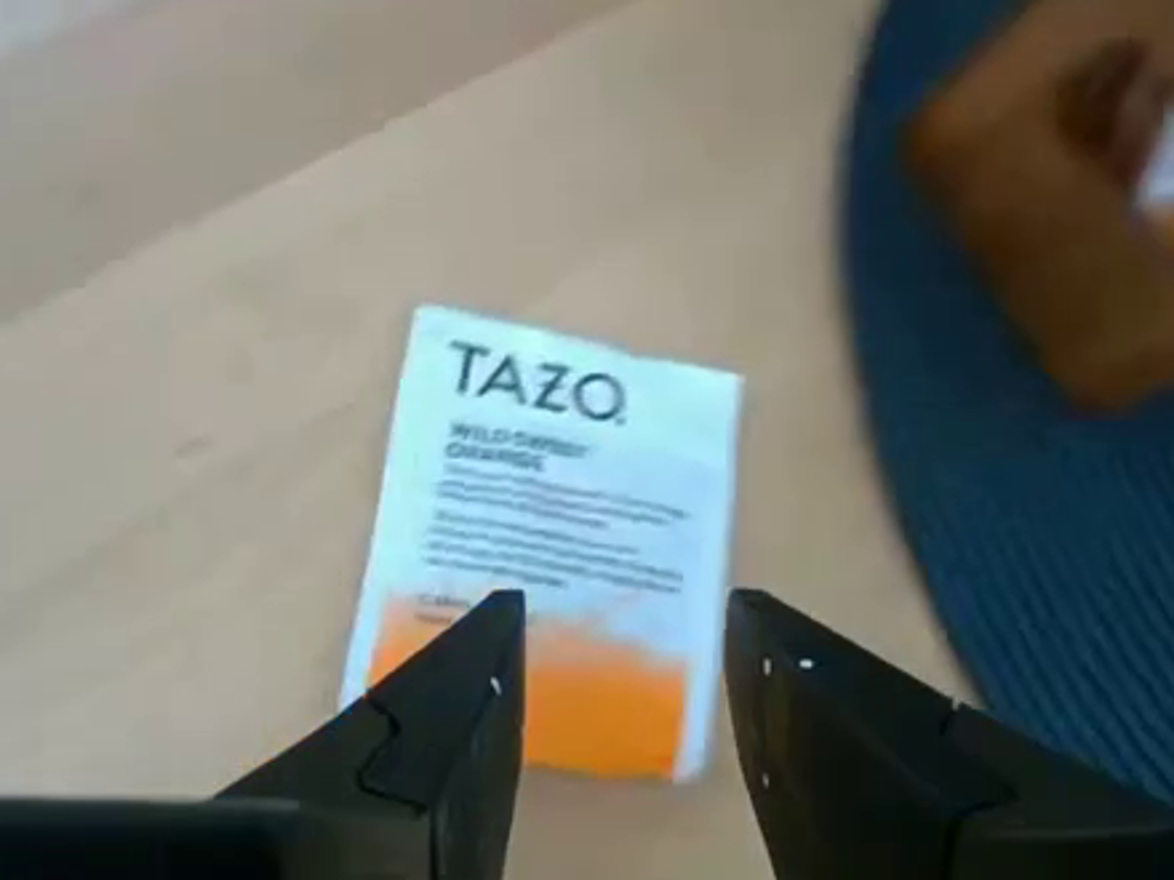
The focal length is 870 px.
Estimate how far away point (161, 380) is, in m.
0.154
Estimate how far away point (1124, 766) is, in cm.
17.2
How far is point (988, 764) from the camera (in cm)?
6.2
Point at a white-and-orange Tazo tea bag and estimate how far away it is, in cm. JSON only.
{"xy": [553, 582], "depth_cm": 15.9}
